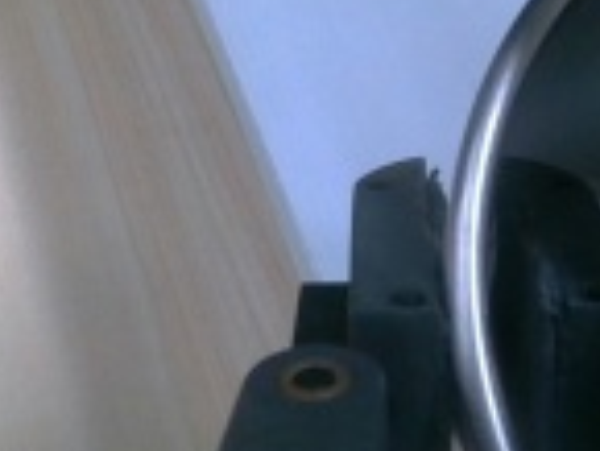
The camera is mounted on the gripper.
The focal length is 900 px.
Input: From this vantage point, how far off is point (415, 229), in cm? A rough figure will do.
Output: 9 cm
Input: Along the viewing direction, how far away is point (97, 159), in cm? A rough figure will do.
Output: 21 cm
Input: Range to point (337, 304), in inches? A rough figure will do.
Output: 4 in
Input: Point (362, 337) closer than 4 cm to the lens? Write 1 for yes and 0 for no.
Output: 0
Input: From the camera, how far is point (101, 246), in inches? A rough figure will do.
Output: 8 in
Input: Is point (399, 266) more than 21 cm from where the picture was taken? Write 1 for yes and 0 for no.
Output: 0
